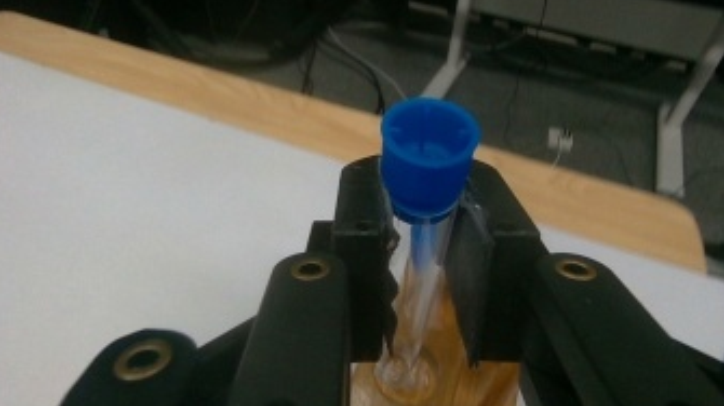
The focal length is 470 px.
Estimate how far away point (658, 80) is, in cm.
178.6
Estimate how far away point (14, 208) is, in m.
0.317
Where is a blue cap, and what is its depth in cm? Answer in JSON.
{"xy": [431, 134], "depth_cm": 8.1}
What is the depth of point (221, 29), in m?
1.557
